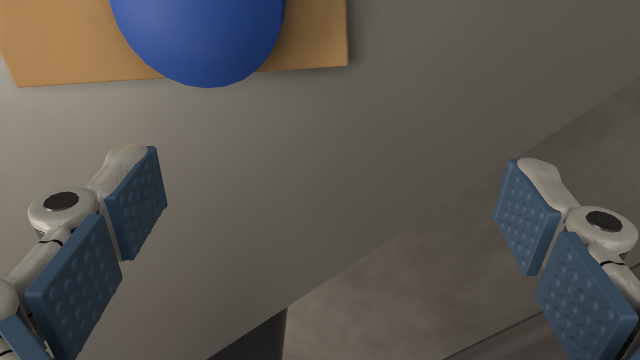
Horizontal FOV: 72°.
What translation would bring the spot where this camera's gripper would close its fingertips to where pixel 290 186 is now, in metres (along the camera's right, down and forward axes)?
(-0.027, 0.005, 0.212)

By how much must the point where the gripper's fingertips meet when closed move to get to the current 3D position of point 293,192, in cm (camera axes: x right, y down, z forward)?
(-2.5, 1.0, 21.5)

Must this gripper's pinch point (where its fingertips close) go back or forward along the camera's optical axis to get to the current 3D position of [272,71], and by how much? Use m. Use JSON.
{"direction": "forward", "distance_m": 0.161}

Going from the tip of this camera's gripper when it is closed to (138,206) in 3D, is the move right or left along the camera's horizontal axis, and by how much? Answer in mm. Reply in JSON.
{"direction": "left", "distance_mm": 55}

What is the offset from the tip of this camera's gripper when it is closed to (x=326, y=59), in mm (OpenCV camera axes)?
(1, -79, 147)

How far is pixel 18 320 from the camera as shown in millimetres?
79

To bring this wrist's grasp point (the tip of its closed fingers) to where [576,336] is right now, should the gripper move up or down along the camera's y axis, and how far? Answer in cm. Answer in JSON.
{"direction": "down", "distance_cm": 3.4}

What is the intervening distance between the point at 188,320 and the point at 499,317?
4.549 ft

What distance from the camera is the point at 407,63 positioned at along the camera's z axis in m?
0.295

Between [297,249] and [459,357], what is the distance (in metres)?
0.290

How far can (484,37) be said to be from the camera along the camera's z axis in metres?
0.284

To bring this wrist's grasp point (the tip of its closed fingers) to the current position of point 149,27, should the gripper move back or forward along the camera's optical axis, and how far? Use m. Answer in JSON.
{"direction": "forward", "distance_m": 0.095}

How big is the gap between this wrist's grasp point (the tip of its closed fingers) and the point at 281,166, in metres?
0.205

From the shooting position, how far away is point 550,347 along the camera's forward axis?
0.499m

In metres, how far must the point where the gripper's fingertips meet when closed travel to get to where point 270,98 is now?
0.185

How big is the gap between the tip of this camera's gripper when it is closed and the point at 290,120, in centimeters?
18.7

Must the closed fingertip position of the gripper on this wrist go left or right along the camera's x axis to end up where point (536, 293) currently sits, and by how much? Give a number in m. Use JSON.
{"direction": "right", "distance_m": 0.053}

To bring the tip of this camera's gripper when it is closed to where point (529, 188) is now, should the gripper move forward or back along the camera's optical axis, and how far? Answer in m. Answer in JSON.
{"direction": "back", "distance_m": 0.020}

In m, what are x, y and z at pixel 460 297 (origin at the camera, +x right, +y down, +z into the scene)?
(0.479, 0.401, 1.500)
